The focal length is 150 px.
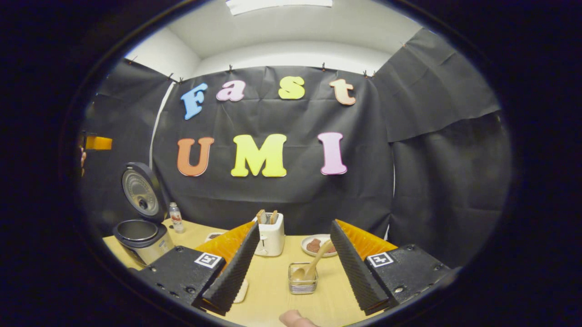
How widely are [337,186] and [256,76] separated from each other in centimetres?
112.5

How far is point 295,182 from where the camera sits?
880 mm

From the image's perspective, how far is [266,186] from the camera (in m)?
0.887

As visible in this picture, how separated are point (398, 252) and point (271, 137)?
926 millimetres

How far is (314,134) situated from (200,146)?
0.807 m

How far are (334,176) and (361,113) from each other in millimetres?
556

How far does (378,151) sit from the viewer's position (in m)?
0.882

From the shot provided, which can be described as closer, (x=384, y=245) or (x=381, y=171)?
(x=384, y=245)

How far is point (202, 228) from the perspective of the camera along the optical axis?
683 mm

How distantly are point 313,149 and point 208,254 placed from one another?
2.868 feet

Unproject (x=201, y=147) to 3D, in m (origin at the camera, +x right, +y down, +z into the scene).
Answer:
(-0.643, -0.159, 0.876)

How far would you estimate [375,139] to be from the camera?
0.893 m

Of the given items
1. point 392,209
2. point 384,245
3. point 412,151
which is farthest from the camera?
point 392,209

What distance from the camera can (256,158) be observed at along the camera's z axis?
901mm

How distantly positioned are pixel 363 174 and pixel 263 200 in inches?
26.49

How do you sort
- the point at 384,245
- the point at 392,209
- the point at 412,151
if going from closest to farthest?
the point at 384,245 < the point at 412,151 < the point at 392,209

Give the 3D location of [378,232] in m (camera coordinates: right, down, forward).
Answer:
(0.652, 0.562, 0.852)

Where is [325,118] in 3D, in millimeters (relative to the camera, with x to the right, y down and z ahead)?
(226, -379, 923)

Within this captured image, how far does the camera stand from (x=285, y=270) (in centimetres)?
40.6

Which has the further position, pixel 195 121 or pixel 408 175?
pixel 195 121

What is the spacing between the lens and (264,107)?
932 millimetres

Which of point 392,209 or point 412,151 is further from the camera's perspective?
point 392,209

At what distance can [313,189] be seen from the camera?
86.1 centimetres
